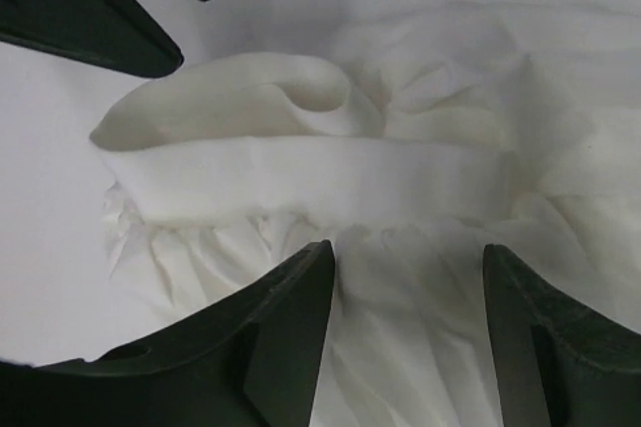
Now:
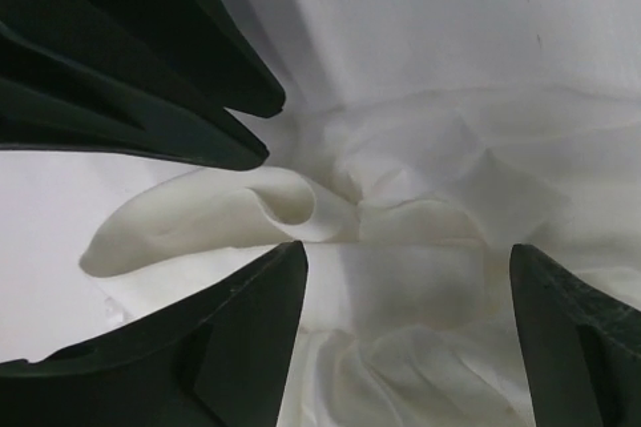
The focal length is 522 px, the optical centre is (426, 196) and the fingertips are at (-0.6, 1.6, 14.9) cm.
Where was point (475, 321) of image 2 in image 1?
[500, 221]
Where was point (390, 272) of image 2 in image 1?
[416, 168]
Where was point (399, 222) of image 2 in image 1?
[430, 117]
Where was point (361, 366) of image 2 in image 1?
[380, 253]
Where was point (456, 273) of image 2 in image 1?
[485, 172]
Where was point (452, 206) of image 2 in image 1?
[485, 106]
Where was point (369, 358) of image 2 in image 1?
[387, 248]
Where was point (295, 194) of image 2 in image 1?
[326, 86]
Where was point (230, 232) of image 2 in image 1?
[252, 123]
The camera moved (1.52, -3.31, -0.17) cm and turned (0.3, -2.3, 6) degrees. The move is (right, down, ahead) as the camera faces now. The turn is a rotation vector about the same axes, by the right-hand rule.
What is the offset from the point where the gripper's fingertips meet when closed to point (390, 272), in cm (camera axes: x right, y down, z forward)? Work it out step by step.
Match in image 1: (416, 168)
Lens distortion: small
Without the rotation = (416, 168) rotated by (-0.3, 2.3, -6) degrees = (434, 171)
Shift in y = 171 - 272 = -101 px
Pixels from centre = 171 - 196 = -25 px
Depth = (focal length × move down - pixels from centre × move ahead) / shift = (522 × (-3.31) - (-25) × (-0.17)) / (-101) = (-1727.82 - 4.25) / (-101) = -1732.07 / (-101) = 17.1 cm
Right of the camera = (x - centre x) × depth / focal length = (390 - 426) × 17.1 / 522 = -1.2 cm
Down from the camera = (y - centre y) × depth / focal length = (272 - 196) × 17.1 / 522 = 2.5 cm
From the fingertips = (right, down, depth) - fingertips = (-1.2, 2.5, 17.1) - (-0.6, 1.6, 14.9) = (-0.6, 0.9, 2.2) cm
Between the fingers? no
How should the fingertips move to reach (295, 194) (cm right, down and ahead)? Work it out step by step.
Match in image 1: (326, 86)
Lens distortion: small
Without the rotation = (326, 86) rotated by (-0.3, 2.3, -6) degrees = (337, 100)
Shift in y = 100 - 194 = -94 px
Pixels from centre = 100 - 196 = -96 px
Depth = (focal length × move down - pixels from centre × move ahead) / shift = (522 × (-3.31) - (-96) × (-0.17)) / (-94) = (-1727.82 - 16.32) / (-94) = -1744.14 / (-94) = 18.6 cm
Right of the camera = (x - centre x) × depth / focal length = (295 - 426) × 18.6 / 522 = -4.7 cm
Down from the camera = (y - centre y) × depth / focal length = (194 - 196) × 18.6 / 522 = -0.1 cm
From the fingertips = (right, down, depth) - fingertips = (-4.7, -0.1, 18.6) - (-0.6, 1.6, 14.9) = (-4.1, -1.7, 3.7) cm
Between the fingers? no
